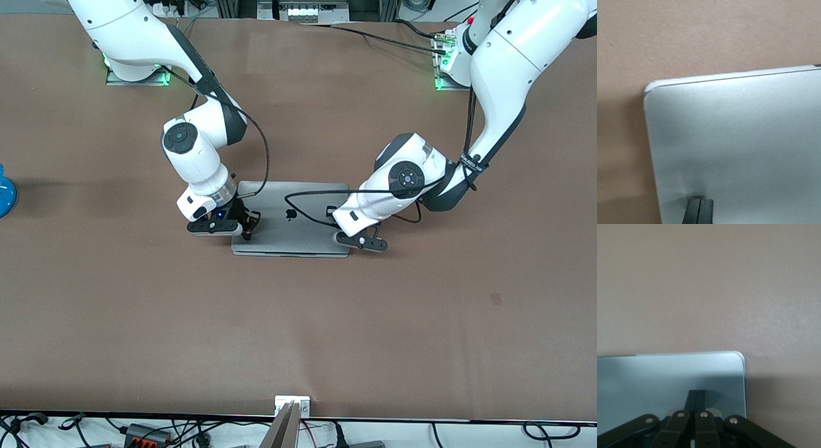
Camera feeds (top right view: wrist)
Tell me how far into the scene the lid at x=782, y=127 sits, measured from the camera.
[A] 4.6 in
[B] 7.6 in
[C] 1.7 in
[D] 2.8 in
B
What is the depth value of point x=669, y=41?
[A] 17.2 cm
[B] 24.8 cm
A
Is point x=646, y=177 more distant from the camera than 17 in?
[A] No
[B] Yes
A
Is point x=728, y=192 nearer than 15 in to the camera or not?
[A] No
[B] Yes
B
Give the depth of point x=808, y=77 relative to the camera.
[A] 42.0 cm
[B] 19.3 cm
B
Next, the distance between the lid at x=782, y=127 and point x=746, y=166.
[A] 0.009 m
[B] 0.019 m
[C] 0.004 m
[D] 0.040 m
D
